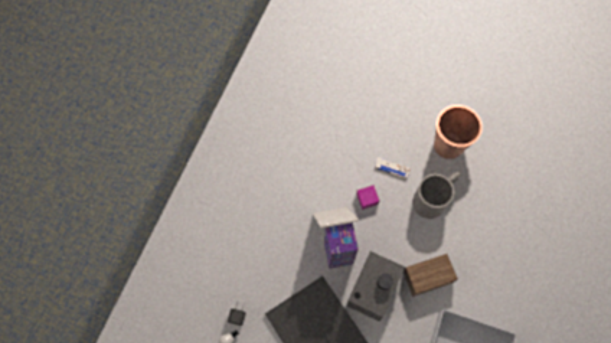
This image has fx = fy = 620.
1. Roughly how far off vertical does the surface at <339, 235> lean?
90 deg
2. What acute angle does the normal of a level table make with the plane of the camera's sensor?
69 deg
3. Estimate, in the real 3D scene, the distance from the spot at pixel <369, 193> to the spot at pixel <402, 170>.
0.091 metres
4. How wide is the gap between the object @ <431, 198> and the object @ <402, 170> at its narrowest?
0.031 metres
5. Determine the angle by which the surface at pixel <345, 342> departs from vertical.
90 deg
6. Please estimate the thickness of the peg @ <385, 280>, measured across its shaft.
0.027 metres
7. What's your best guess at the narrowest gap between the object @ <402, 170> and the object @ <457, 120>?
0.066 metres
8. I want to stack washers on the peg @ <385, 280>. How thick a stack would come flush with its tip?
0.021 metres
